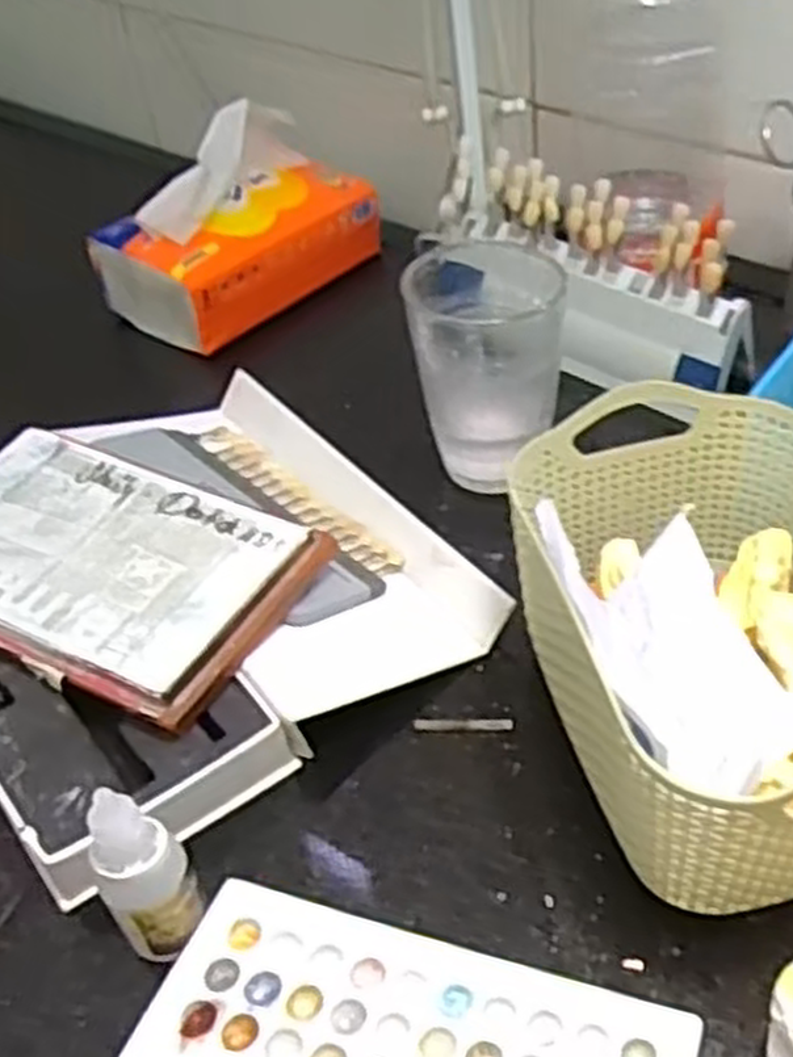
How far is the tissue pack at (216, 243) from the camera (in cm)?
70.0
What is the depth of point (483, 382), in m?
0.421
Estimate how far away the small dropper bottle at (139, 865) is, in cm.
29.3
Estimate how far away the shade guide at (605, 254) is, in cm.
52.0
